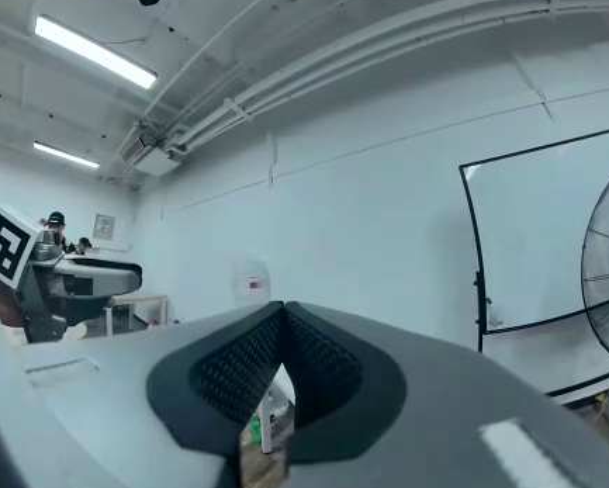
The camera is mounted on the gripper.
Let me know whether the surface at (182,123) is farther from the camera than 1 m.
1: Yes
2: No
1
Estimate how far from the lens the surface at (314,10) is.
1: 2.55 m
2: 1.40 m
2
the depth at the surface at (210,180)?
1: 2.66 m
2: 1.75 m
1
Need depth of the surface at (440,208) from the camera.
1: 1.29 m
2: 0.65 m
1
